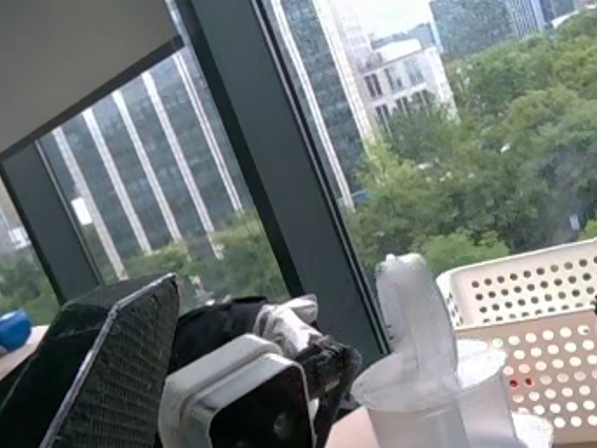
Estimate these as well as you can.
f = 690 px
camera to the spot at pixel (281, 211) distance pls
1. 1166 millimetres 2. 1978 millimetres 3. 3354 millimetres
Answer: 1
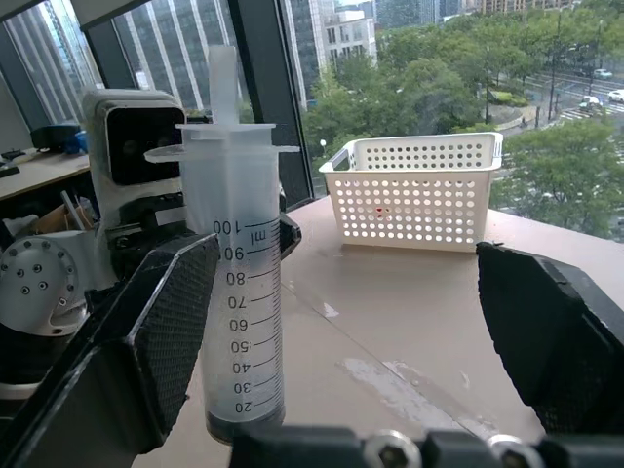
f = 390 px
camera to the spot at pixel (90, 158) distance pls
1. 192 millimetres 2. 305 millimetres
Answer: 1
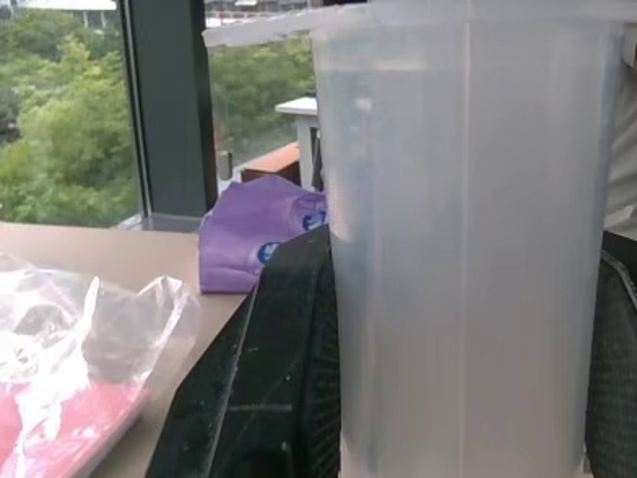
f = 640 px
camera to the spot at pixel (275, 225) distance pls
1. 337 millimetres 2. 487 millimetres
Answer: 2
